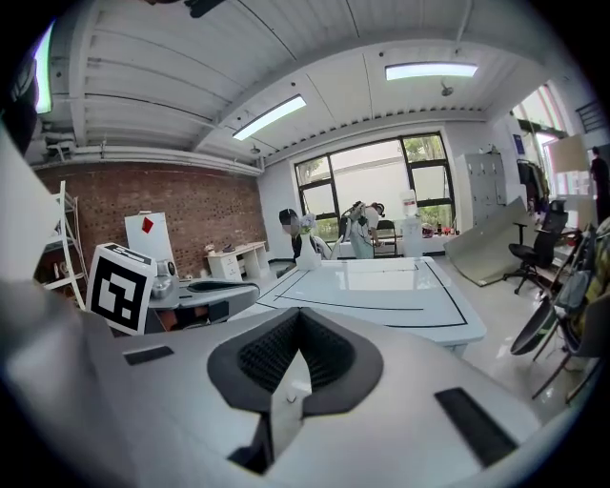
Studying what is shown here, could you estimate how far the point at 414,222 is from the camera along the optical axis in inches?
83.46

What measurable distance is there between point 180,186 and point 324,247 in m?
2.720

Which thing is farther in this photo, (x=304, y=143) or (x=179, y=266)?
(x=304, y=143)

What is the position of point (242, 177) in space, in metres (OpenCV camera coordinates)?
(-1.546, -1.572, 3.403)

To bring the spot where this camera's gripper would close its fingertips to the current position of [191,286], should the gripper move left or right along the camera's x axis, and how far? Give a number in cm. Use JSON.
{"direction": "left", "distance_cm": 13.8}

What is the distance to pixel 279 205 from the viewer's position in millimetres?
3708

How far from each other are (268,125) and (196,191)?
1836mm

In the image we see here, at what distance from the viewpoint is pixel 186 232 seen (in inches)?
85.54

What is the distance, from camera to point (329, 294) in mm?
538

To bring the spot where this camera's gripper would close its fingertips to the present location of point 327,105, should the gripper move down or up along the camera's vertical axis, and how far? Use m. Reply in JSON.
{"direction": "up", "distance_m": 2.218}

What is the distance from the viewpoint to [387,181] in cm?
275.2

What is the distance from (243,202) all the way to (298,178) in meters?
1.557

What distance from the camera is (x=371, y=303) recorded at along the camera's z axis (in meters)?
0.428

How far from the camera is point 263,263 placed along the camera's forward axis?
3.264 metres

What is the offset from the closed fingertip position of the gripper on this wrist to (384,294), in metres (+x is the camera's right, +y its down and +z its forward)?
(0.300, 0.149, 0.347)

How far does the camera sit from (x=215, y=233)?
272.6cm

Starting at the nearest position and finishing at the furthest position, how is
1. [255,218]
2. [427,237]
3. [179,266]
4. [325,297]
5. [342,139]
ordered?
[325,297] → [179,266] → [427,237] → [342,139] → [255,218]

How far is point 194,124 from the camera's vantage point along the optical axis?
158.3 centimetres

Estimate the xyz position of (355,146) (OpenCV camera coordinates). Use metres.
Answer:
(1.201, -2.109, 2.853)

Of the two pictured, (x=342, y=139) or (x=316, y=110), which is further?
(x=342, y=139)

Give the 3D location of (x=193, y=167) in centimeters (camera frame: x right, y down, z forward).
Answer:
(-214.7, -140.0, 225.0)

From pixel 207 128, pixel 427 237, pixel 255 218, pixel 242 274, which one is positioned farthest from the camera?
pixel 255 218

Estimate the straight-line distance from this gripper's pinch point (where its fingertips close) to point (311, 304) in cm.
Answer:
43.3

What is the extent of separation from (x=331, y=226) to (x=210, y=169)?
3083 millimetres

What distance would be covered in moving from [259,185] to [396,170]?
3.484 meters

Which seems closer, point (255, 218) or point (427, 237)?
point (427, 237)

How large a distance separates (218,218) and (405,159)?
163.10 inches
